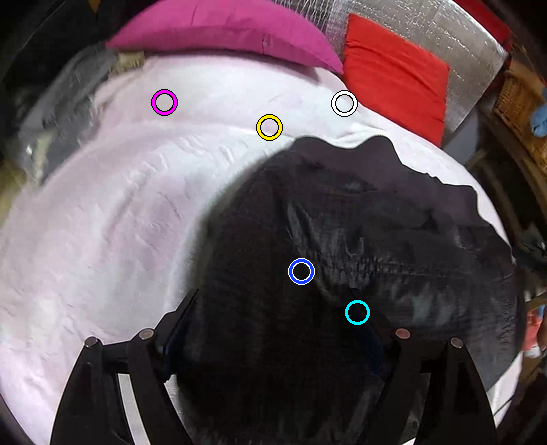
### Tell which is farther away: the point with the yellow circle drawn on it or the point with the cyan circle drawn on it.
The point with the yellow circle drawn on it

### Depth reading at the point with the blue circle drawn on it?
Approximately 120 millimeters

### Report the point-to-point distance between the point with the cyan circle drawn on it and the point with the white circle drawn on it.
Approximately 355 millimeters

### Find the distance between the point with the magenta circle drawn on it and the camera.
Approximately 263 millimeters

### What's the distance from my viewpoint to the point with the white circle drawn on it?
Approximately 303 millimeters

